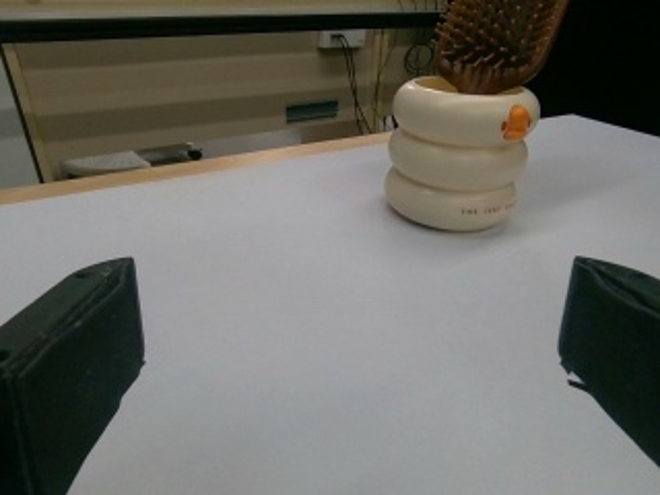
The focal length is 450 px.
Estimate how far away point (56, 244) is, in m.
0.317
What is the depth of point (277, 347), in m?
0.229
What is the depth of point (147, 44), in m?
1.282
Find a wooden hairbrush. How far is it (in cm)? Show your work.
Location: (496, 34)
Endpoints: (438, 47), (551, 47)
Size in pixels = 551 − 438 = 113 px
True size ≈ 7.8 cm
Distance from the camera = focal length × true size ÷ size in pixels = 450 × 7.8 ÷ 113 = 31.1 cm
